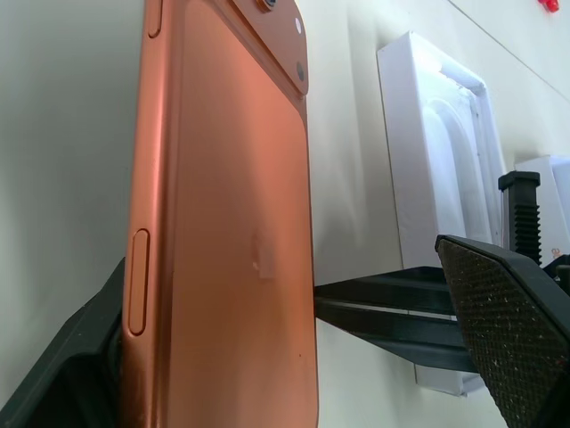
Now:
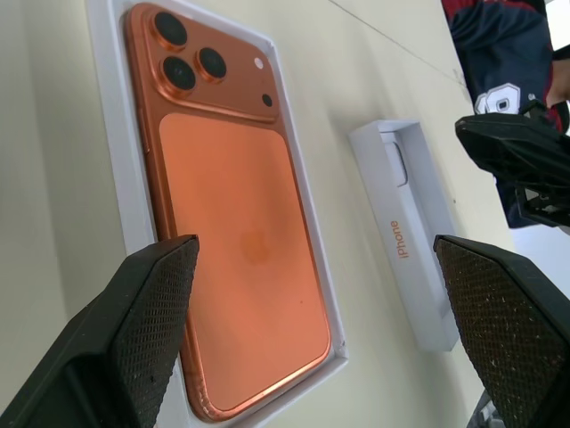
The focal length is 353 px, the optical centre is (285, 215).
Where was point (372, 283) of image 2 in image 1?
hidden
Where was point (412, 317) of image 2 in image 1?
hidden
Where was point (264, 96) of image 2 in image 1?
moved
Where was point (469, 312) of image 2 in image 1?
on the gripper
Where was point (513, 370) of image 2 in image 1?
on the gripper
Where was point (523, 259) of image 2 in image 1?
on the gripper
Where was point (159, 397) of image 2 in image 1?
on the gripper
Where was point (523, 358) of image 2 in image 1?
on the gripper
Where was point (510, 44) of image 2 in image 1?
out of view
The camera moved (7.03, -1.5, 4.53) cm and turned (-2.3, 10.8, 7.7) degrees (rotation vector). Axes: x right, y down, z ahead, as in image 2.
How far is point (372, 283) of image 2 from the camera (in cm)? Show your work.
In image 1: hidden, so can't triangulate
Depth by eye ≈ 26.4 cm
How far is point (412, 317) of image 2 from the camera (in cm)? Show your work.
In image 1: hidden, so can't triangulate
Depth by eye ≈ 28.5 cm
